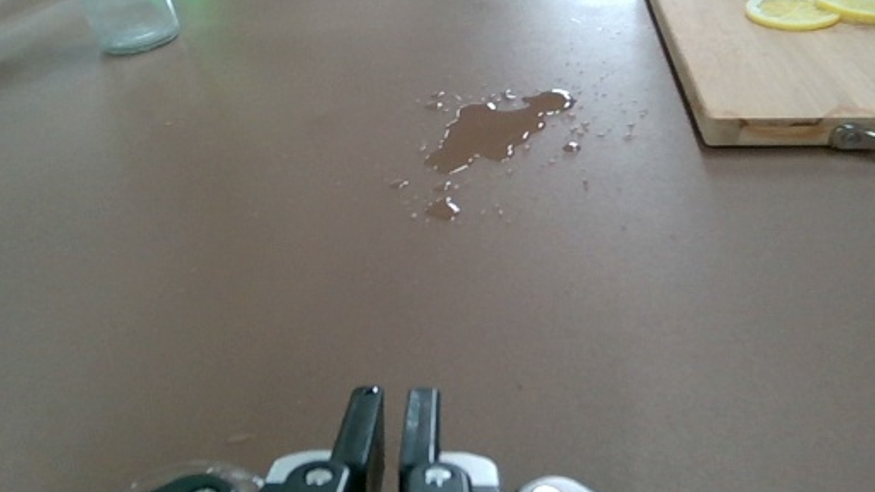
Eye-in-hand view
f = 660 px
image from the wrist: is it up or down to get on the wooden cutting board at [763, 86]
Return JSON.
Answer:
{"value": "up"}
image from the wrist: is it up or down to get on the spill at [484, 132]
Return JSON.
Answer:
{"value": "up"}
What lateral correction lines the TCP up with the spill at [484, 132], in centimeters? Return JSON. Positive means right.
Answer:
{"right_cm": 3.8}
